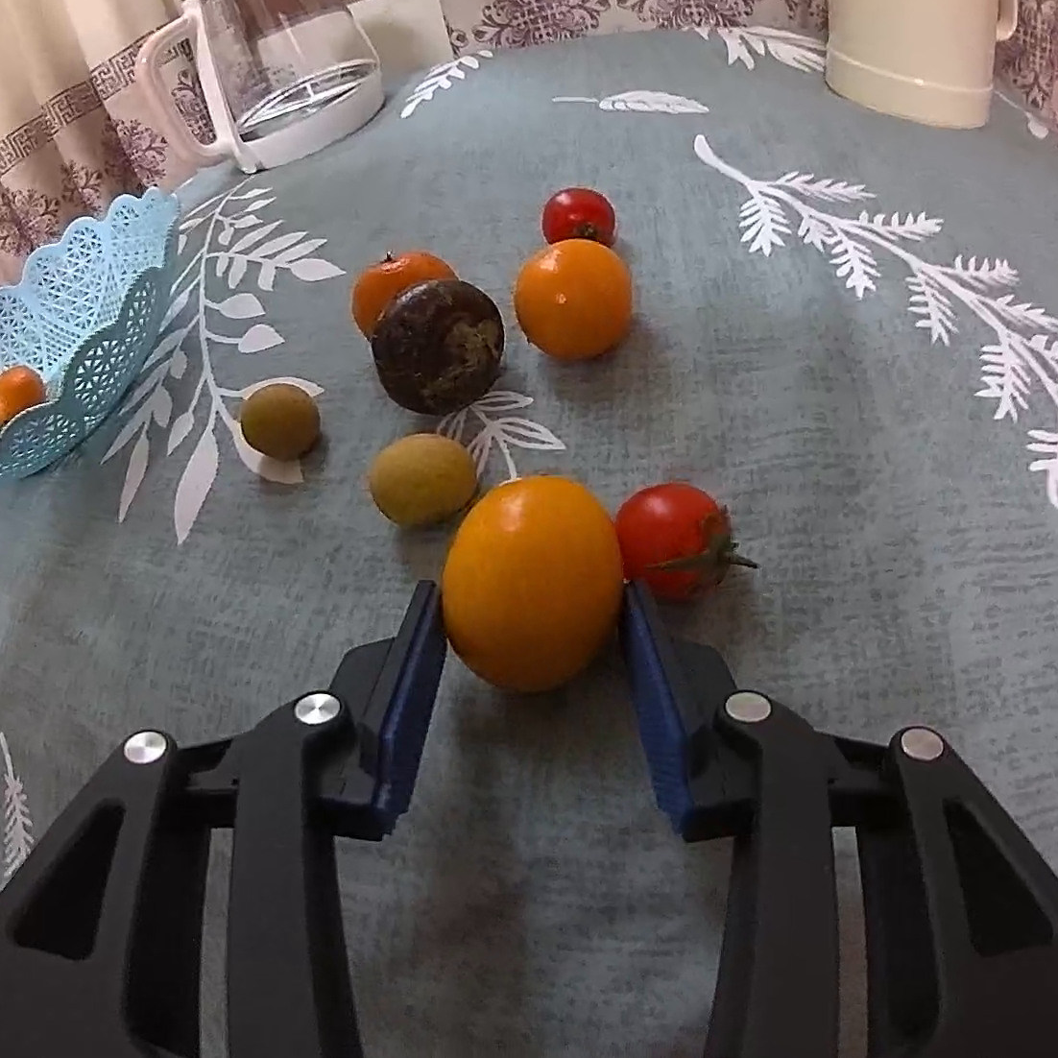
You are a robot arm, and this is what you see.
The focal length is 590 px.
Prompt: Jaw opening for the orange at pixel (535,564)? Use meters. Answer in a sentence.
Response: The orange at pixel (535,564) is approximately 0.035 m in width.

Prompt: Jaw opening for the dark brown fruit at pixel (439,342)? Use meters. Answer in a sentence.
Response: The dark brown fruit at pixel (439,342) is approximately 0.041 m in width.

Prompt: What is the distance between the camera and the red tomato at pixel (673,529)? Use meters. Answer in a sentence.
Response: The distance between the lens and the red tomato at pixel (673,529) is 0.122 m.

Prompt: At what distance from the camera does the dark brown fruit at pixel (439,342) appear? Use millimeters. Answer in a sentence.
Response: Along the camera's viewing axis, the dark brown fruit at pixel (439,342) is 168 mm out.

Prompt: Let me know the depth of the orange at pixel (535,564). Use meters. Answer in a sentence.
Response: The camera is separated from the orange at pixel (535,564) by 0.105 m.

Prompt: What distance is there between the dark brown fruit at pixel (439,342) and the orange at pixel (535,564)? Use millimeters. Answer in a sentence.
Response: Going straight from the dark brown fruit at pixel (439,342) to the orange at pixel (535,564) covers 86 mm.

